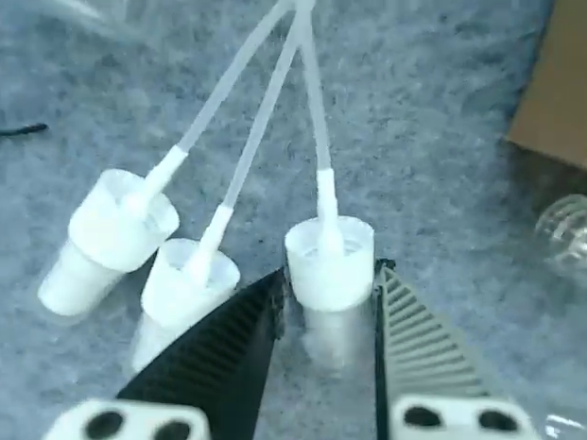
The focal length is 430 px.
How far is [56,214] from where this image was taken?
0.12m

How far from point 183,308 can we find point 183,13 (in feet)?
0.24

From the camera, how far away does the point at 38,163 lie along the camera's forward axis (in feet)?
0.40

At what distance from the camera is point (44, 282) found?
0.379 ft

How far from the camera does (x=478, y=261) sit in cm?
12.1

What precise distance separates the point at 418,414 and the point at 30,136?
11.9 centimetres

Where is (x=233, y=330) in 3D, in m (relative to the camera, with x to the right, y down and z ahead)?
(-0.015, 0.027, 0.105)

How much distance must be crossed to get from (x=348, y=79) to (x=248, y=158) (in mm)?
33

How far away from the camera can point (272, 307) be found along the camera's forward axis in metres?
0.12

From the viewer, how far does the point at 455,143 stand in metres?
0.11

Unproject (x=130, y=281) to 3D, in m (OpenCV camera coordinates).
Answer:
(-0.049, 0.019, 0.130)

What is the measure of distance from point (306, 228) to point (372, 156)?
0.087ft

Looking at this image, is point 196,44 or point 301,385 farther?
point 301,385

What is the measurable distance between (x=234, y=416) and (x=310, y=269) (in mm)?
38

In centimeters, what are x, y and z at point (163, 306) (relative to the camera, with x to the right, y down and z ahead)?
(-3.4, 2.2, 11.0)

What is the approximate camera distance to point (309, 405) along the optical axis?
0.14 metres

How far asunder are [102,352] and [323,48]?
115 millimetres

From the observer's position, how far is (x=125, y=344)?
0.449 feet

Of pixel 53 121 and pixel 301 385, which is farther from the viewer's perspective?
pixel 301 385

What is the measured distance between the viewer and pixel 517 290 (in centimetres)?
12.3

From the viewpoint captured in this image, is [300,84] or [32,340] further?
[32,340]
